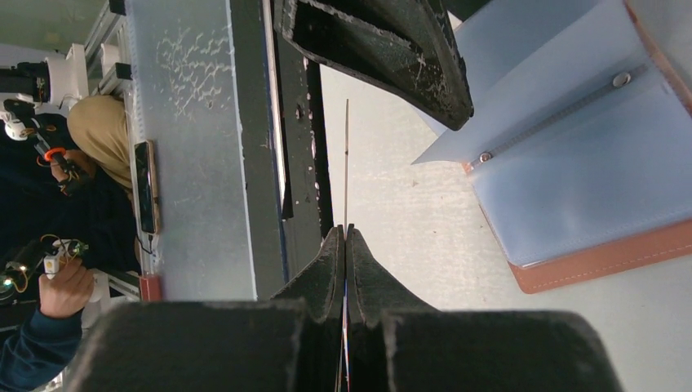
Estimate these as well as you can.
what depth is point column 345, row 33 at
roughly 0.144m

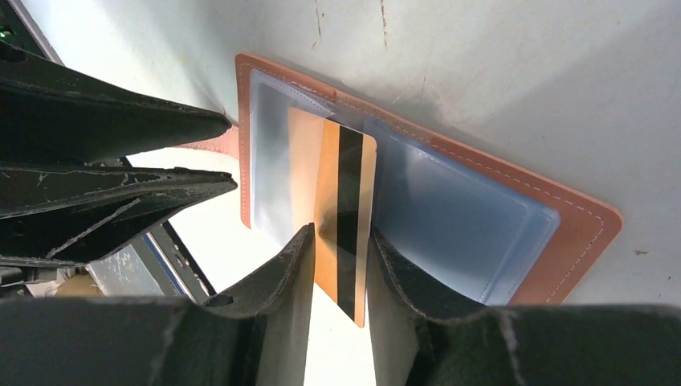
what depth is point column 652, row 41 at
roughly 0.077m

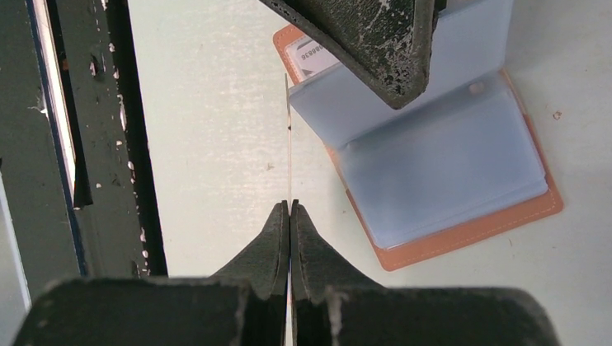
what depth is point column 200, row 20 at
roughly 0.218m

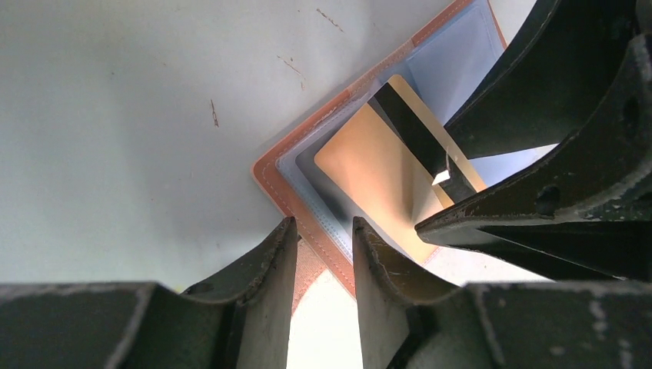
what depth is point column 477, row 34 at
roughly 0.185m

